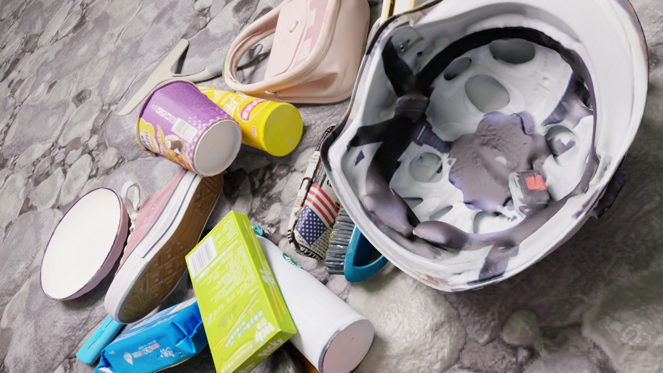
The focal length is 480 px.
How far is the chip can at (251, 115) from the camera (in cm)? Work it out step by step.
Edge pixels: (200, 91), (299, 111)
True span across the view ≈ 14.7 cm
Span in pixels = sqrt((299 - 200)^2 + (111 - 91)^2) = 101 px
Distance = focal length * true span / span in pixels = 480 * 14.7 / 101 = 69.9 cm
